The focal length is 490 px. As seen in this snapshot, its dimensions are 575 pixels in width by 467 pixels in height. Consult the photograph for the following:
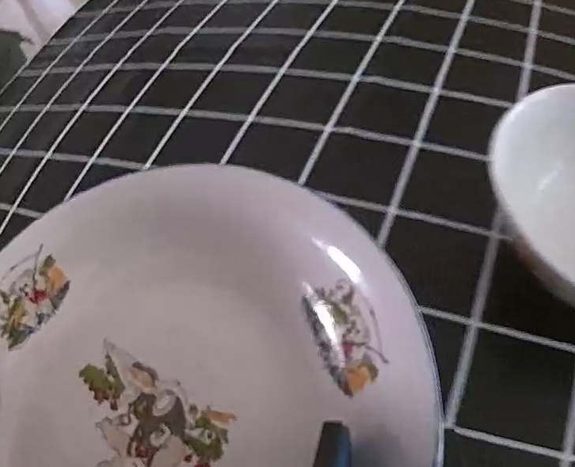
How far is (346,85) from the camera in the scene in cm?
29.4

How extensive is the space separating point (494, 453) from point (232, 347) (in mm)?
109

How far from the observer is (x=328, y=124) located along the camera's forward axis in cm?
27.6

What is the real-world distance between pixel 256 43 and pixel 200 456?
29.2 centimetres

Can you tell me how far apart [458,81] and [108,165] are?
226 mm

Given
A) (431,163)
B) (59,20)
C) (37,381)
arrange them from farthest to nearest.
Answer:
(59,20)
(431,163)
(37,381)

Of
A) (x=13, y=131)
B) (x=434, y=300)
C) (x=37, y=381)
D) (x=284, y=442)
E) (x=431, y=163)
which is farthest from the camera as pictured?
(x=13, y=131)

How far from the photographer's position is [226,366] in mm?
143

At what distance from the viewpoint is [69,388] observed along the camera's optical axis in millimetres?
153

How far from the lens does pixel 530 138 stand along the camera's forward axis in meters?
0.187

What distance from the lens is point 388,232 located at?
228 mm

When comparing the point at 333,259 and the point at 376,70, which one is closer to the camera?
the point at 333,259

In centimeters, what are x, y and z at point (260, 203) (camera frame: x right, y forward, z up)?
(-0.8, 14.7, 0.9)

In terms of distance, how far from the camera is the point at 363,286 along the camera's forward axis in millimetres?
125

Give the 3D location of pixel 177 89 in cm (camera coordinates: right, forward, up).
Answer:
(-8.0, 33.0, 10.2)

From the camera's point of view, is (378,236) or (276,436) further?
(378,236)

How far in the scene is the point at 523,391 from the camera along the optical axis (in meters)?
0.172

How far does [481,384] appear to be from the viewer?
0.585ft

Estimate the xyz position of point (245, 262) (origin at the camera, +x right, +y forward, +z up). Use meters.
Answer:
(-0.013, 0.150, -0.009)

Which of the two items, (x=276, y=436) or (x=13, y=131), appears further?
(x=13, y=131)

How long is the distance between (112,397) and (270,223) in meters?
0.077

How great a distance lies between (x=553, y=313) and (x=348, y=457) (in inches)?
5.24

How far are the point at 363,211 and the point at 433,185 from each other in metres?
0.038
